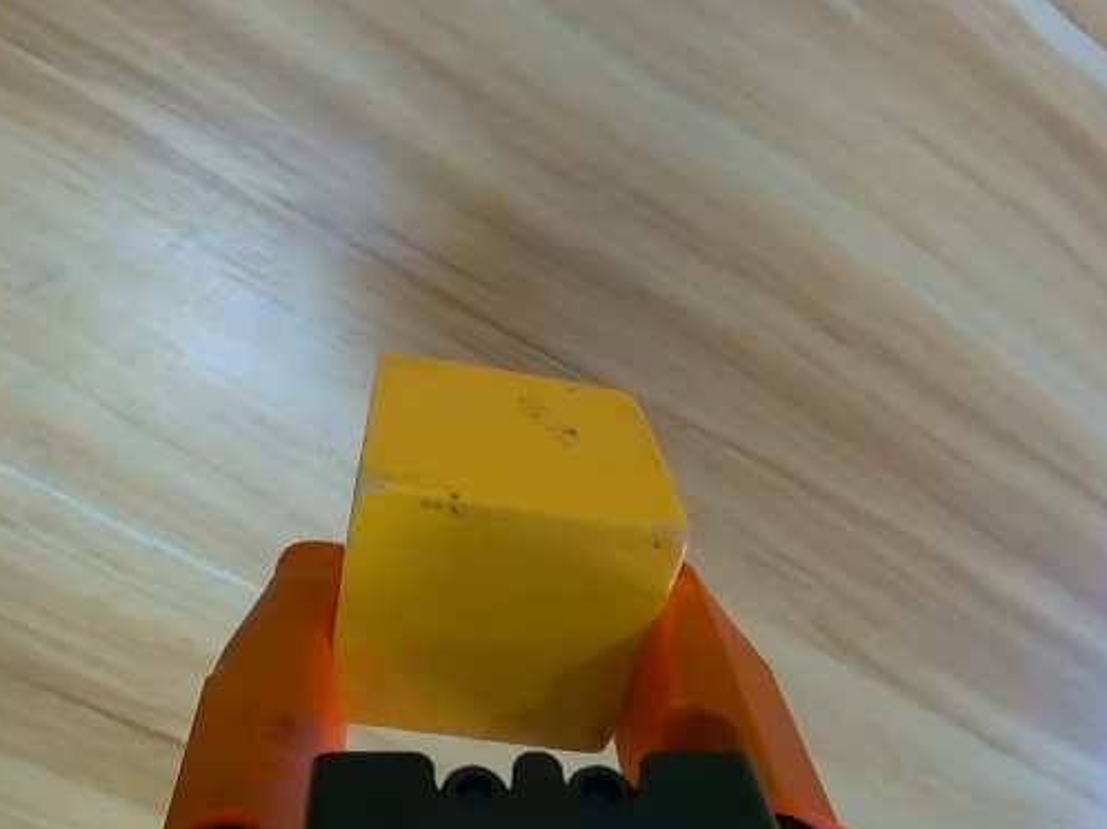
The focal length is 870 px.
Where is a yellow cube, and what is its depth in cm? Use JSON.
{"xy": [514, 556], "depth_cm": 10.8}
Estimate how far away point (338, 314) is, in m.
0.214
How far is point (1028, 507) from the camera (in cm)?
24.3
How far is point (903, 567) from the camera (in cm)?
25.0
